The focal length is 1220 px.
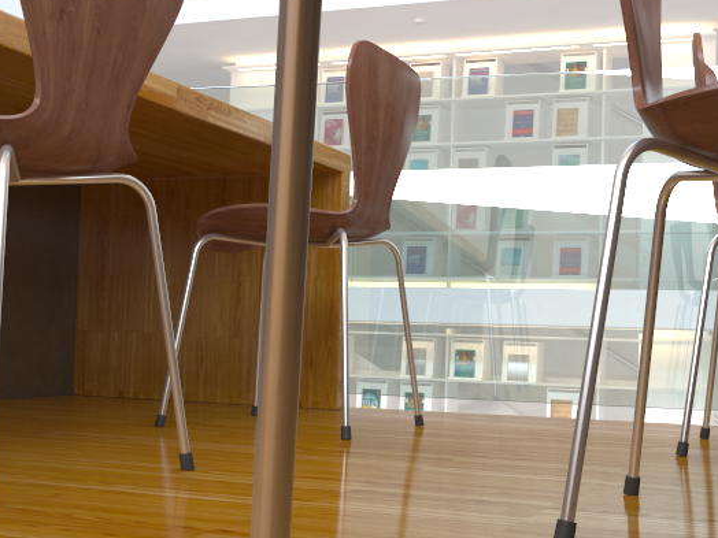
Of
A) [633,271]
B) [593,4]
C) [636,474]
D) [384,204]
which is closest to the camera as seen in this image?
[636,474]

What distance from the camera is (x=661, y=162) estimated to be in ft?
9.17

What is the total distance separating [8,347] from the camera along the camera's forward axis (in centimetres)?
282

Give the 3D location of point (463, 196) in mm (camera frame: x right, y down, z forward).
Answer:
(247, -172, 2908)

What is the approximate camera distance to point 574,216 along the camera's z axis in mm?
2836

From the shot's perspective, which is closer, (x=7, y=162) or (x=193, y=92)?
(x=7, y=162)

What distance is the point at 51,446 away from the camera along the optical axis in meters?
1.74

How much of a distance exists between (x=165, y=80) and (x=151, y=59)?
0.59 metres

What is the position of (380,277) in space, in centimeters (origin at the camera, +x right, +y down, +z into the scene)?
(5, 2, 295)

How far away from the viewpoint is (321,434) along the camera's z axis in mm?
2129

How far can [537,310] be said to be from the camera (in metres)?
2.85

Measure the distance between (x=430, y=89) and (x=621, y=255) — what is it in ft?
1.96

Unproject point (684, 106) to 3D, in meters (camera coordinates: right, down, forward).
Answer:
(0.28, -0.14, 1.08)

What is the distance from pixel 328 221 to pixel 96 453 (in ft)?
2.20

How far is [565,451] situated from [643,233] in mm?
947

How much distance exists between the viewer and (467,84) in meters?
2.92

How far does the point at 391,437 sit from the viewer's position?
6.97ft

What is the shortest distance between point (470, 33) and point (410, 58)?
1.96 ft

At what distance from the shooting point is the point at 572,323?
2.82 m

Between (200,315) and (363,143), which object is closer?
(363,143)

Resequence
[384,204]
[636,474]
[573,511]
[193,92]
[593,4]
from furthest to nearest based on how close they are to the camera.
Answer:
[593,4], [384,204], [193,92], [636,474], [573,511]

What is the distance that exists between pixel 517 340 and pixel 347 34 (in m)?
6.23

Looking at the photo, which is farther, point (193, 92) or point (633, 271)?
point (633, 271)
